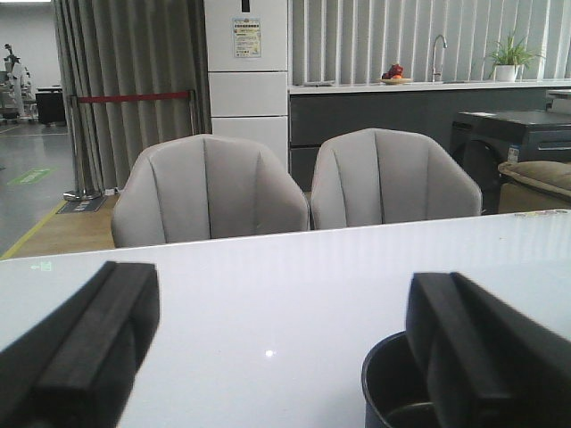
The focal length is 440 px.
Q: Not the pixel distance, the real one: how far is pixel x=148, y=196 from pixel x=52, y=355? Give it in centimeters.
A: 107.1cm
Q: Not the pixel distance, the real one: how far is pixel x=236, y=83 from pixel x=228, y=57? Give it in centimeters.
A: 18.8cm
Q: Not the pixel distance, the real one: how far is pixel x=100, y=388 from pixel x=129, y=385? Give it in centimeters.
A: 1.9cm
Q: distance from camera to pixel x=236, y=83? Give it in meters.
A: 3.233m
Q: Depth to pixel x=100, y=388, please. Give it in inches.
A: 2.9in
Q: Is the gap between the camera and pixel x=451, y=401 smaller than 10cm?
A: yes
